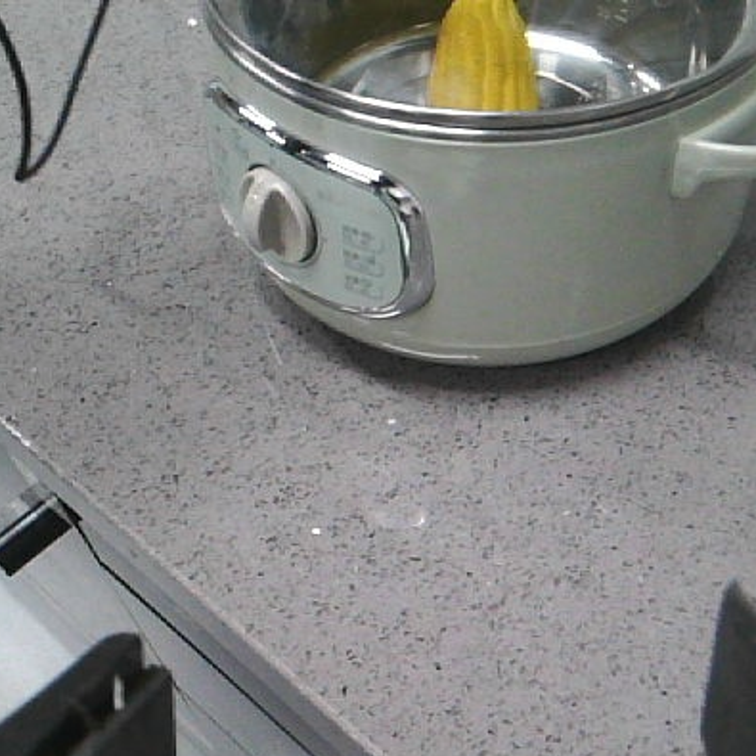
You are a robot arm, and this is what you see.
Query: To point directly at the pot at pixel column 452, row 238, which way does the arm need to shift in the wrist camera view, upward or downward?
Result: up
Query: what's the forward distance to the pot from the fingertips along the approach axis
Use meters.
Result: 0.250
Query: How far would the fingers have to move in a straight line to touch the bright yellow corn cob, in meters?
Result: 0.347
Query: left/right distance from the fingertips to the pot
Use meters. Use signs: + is right.
Result: 0.009
